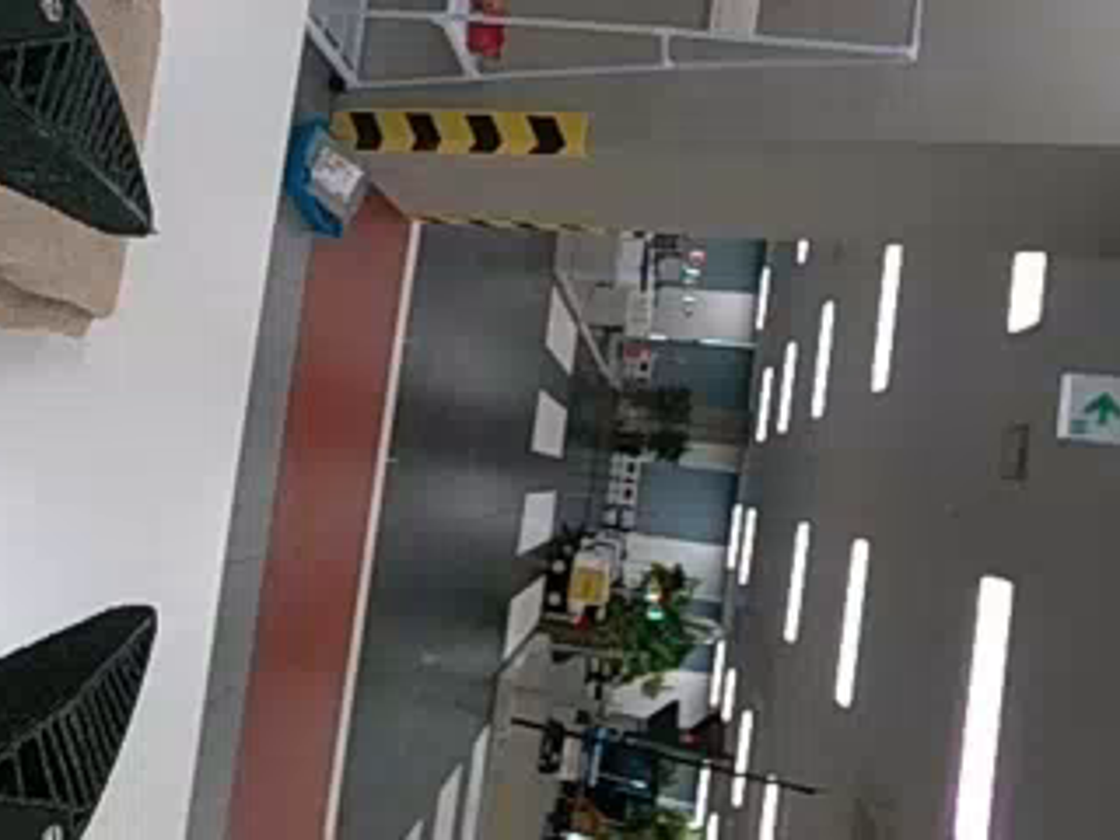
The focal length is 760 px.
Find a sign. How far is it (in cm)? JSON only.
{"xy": [1107, 411], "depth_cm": 258.9}
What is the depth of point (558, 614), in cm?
900.8
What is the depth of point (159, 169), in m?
0.469
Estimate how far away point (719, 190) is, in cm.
240.3
